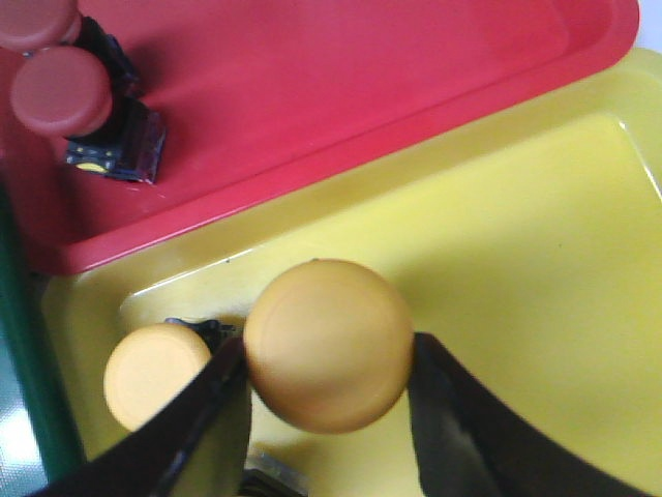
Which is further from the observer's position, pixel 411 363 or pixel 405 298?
pixel 405 298

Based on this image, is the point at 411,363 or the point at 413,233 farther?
the point at 413,233

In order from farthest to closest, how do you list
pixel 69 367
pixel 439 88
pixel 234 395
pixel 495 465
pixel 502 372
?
pixel 439 88 > pixel 502 372 > pixel 69 367 > pixel 234 395 > pixel 495 465

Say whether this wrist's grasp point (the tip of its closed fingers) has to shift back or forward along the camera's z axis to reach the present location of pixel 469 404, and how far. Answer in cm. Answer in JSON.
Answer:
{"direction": "back", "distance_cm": 3.3}

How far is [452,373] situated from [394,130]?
0.542ft

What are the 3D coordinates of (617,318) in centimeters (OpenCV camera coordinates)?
(14.1, 4.0, 25.0)

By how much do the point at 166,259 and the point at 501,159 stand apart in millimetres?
177

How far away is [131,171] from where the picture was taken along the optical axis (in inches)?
9.67

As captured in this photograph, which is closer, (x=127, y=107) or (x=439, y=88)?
(x=127, y=107)

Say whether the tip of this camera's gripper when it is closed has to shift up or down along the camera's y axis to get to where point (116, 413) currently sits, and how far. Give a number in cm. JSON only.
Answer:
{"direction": "down", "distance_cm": 2.9}

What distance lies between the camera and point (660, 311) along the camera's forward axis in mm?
250

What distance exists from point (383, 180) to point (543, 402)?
13.1cm

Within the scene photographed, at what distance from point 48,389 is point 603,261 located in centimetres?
25.3

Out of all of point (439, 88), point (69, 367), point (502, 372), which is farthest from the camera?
point (439, 88)

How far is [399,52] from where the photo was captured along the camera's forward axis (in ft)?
0.918

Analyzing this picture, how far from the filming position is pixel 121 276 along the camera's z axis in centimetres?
24.1

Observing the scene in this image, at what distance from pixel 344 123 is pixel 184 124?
0.086 metres

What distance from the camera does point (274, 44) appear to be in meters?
0.283

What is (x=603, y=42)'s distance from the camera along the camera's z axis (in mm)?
245

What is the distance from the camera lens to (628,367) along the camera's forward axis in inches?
9.69

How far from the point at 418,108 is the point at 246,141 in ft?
0.305

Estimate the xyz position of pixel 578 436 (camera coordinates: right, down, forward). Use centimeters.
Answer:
(11.8, 9.4, 24.2)

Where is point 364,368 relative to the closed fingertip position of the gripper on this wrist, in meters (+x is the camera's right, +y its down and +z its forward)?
(0.005, -0.005, -0.010)

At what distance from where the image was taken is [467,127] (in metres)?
0.240

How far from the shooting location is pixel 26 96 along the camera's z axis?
0.653 feet

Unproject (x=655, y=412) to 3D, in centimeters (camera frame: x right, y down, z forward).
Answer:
(15.5, 8.3, 24.3)

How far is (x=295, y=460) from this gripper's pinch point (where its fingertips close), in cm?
14.8
